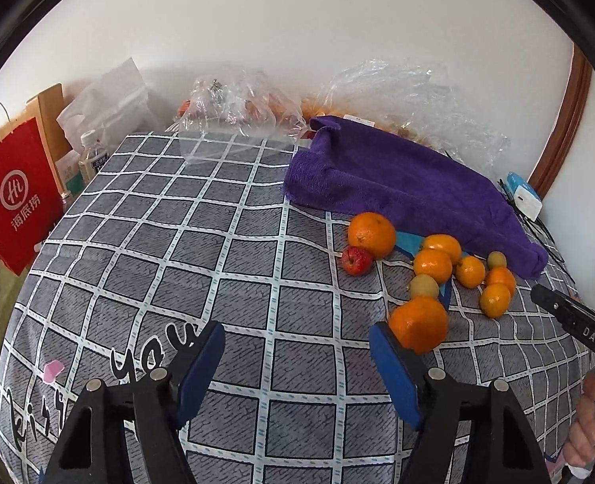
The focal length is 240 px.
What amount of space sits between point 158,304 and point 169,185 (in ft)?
0.46

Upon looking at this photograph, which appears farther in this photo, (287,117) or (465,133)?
(465,133)

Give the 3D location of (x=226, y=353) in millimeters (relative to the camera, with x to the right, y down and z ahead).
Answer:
(-41, 63, 125)

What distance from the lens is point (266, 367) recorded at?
0.12 metres

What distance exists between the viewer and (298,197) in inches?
8.80

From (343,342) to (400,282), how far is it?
77 mm

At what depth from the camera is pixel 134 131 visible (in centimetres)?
37.3

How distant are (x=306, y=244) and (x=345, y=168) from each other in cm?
14.9

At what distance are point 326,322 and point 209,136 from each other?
0.886 feet

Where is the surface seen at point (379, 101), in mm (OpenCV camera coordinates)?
(160, -280, 404)

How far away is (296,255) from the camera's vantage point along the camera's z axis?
0.599ft

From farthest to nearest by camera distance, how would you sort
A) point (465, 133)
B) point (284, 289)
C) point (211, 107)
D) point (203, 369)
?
1. point (465, 133)
2. point (211, 107)
3. point (284, 289)
4. point (203, 369)

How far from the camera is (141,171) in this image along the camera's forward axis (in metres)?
0.24

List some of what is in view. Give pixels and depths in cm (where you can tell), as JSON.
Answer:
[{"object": "red paper bag", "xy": [18, 195]}, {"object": "small red fruit", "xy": [357, 260], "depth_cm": 17.5}, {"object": "purple towel-lined tray", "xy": [400, 184], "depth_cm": 29.9}]

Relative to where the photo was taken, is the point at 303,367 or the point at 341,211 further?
the point at 341,211

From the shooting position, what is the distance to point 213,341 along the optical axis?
0.297 ft

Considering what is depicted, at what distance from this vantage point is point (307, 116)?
41.4 cm

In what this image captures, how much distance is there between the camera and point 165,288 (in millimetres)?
147
